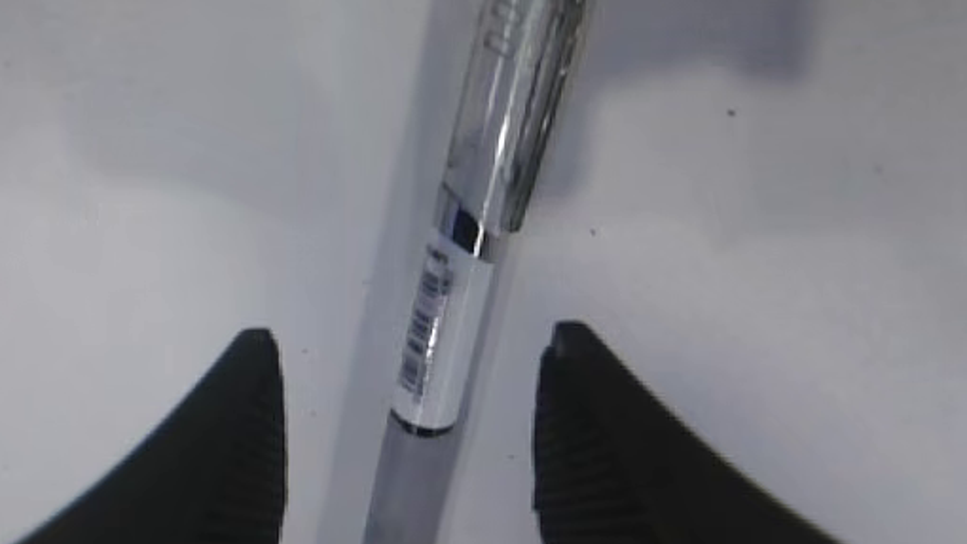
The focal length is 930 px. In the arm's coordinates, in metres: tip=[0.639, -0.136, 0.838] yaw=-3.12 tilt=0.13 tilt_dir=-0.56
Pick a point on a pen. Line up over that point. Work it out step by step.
Pen: at (531, 12)
Where the gripper would land: (420, 242)
Offset right in the picture ≈ 0.017 m
Offset up in the picture ≈ 0.038 m
Picture right, in the arm's axes = (cos(yaw), sin(yaw)) = (cos(-3.12), sin(-3.12)) = (-1.000, -0.022)
Picture up, in the arm's axes = (-sin(yaw), cos(yaw)) = (0.022, -1.000)
Move = offset right × picture right + offset up × picture up = 0.017 × (-1.000, -0.022) + 0.038 × (0.022, -1.000) = (-0.016, -0.038) m
Goal = tip + move = (0.639, -0.136) + (-0.016, -0.038) = (0.623, -0.174) m
Distance to move = √((-0.016)² + (-0.038)²) = 0.041 m
Lined up already (within 0.02 m)? 0.041 ≥ 0.02, so no
